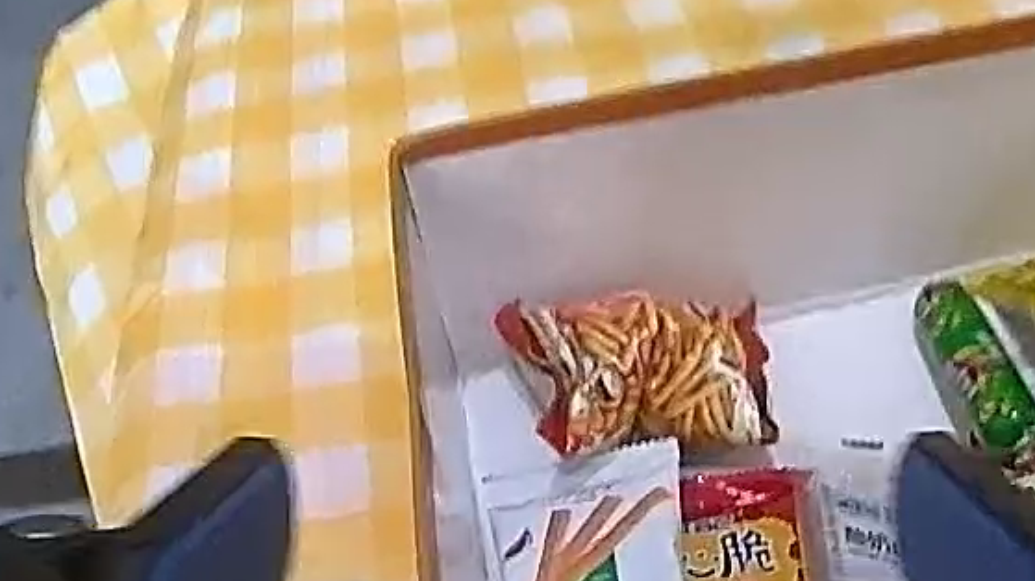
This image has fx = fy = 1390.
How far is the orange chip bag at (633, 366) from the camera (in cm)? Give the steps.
Physical span ≈ 5.0 cm
Endpoints: (632, 291), (636, 442)
Span in the image = √((636 - 632)² + (442 - 291)²) = 151 px
Distance from the camera = focal length × physical span / span in the image = 1390 × 5.0 / 151 = 46.0 cm
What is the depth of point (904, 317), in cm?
49.9
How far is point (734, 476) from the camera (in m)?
0.436
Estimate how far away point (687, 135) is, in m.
0.450
